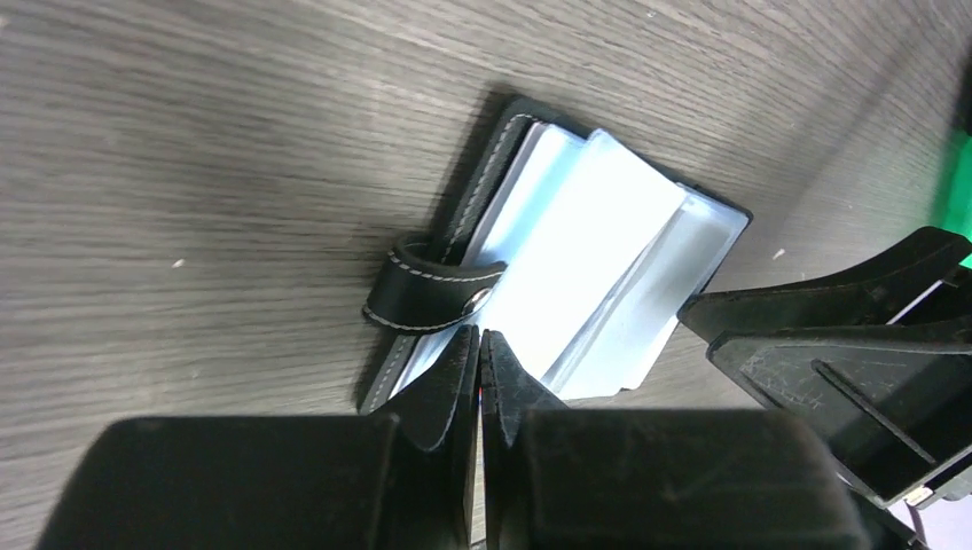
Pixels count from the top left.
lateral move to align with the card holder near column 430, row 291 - left 1.1 cm
